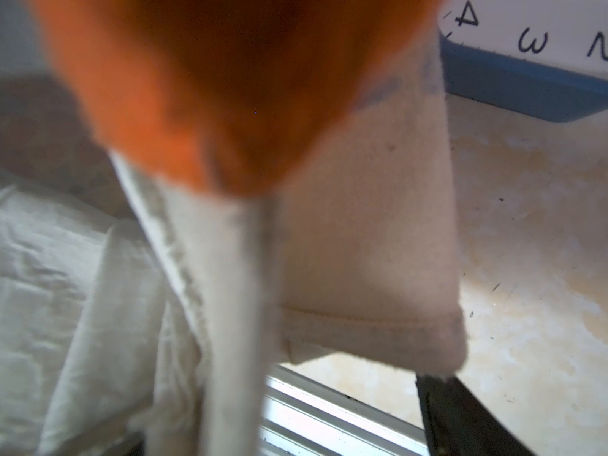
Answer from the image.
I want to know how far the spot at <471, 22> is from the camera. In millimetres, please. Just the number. 112
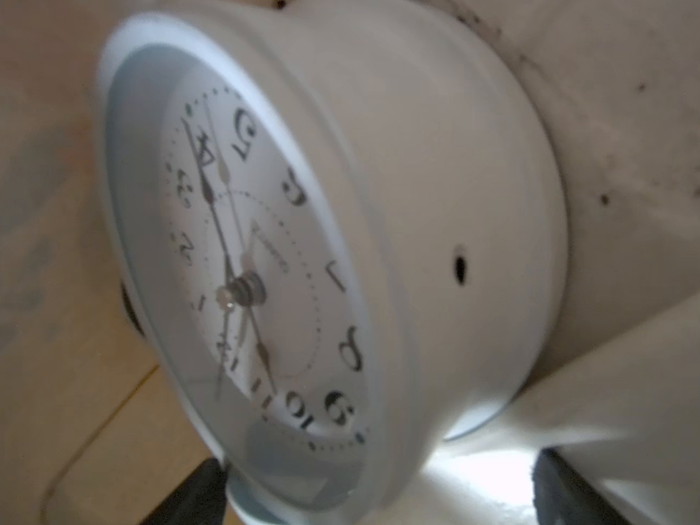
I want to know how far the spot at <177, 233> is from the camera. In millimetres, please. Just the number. 103
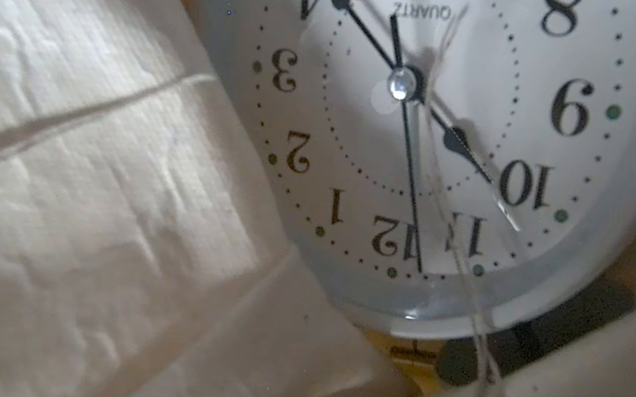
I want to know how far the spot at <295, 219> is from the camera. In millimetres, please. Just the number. 131
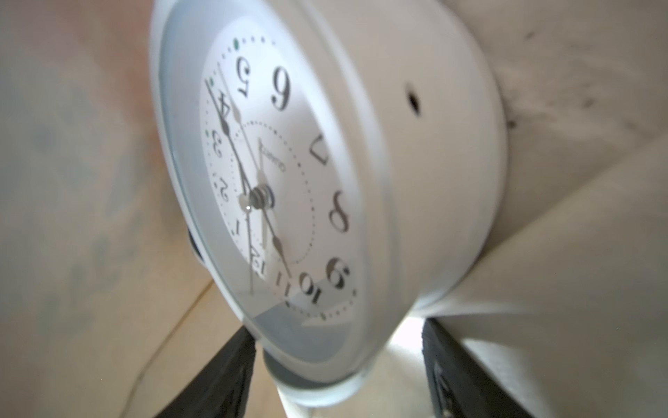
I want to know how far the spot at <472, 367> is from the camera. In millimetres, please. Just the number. 69
